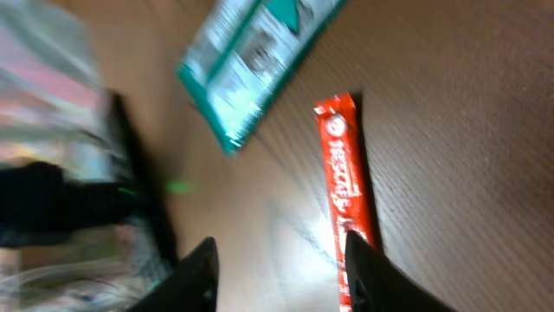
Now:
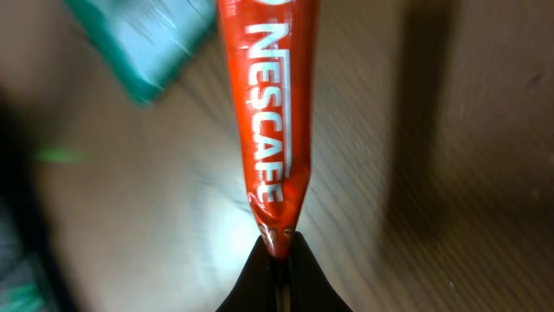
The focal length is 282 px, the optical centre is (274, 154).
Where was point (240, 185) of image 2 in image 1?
[303, 218]
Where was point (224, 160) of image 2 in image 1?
[288, 196]
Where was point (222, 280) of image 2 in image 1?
[292, 292]
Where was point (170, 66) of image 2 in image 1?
[248, 124]
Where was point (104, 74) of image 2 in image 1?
[206, 130]
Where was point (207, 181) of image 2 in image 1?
[278, 213]
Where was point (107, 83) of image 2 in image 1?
[208, 137]
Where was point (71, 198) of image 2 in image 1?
[188, 221]
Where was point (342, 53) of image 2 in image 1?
[377, 109]
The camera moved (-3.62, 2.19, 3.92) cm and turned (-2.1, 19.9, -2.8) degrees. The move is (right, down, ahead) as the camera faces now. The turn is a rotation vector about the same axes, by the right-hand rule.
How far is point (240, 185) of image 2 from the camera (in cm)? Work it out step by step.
Same point in image 1: (303, 218)
Lens distortion: small
Corrected for the turn = (303, 218) rotated by (2.1, -19.9, 2.8) degrees = (201, 208)
Parallax in x = 201 - 240 = -39 px
Pixels from centre = 201 - 274 = -73 px
Depth = (focal length × move right - pixels from centre × move ahead) / parallax = (282 × (-3.62) - (-73) × 3.92) / (-39) = (-1020.84 - (-286.16)) / (-39) = -734.68 / (-39) = 18.8 cm
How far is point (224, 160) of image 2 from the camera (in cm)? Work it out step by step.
Same point in image 1: (288, 196)
Lens distortion: small
Corrected for the turn = (288, 196) rotated by (2.1, -19.9, 2.8) degrees = (186, 185)
Parallax in x = 186 - 224 = -38 px
Pixels from centre = 186 - 274 = -88 px
Depth = (focal length × move right - pixels from centre × move ahead) / parallax = (282 × (-3.62) - (-88) × 3.92) / (-38) = (-1020.84 - (-344.96)) / (-38) = -675.88 / (-38) = 17.8 cm
